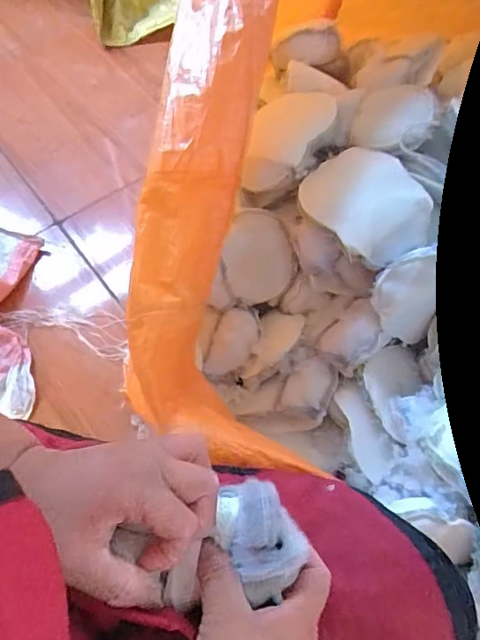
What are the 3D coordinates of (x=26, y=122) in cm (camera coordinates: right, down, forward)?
(-50.9, -47.3, 118.5)

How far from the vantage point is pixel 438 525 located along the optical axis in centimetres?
54.3

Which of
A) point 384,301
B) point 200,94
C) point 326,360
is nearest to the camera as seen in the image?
point 200,94

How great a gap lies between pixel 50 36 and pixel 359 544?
4.831ft

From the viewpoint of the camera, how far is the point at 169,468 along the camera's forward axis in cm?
30.3

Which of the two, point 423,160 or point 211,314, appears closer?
point 423,160

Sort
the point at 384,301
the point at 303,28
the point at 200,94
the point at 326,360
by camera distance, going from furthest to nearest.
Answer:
the point at 303,28
the point at 326,360
the point at 384,301
the point at 200,94

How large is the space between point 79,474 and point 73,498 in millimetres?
16

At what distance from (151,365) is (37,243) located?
22.12 inches

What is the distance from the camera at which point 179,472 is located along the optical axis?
304mm

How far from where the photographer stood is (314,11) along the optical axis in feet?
2.719

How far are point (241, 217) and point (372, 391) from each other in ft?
1.022

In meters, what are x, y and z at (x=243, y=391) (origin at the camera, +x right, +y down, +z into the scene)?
(0.005, 0.110, 0.761)

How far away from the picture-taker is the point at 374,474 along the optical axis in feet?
2.158

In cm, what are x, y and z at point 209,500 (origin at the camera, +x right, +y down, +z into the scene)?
(-1.9, 11.3, 31.1)

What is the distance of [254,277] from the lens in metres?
0.762

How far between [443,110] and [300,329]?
14.90 inches

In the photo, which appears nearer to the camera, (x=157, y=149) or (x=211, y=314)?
(x=157, y=149)

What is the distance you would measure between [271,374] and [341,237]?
0.230 metres

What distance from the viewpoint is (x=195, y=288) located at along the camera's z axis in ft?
1.936

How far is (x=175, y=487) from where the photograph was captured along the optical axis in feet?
0.982

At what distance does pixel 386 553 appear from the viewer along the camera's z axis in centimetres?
37.4

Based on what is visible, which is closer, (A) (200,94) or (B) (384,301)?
(A) (200,94)
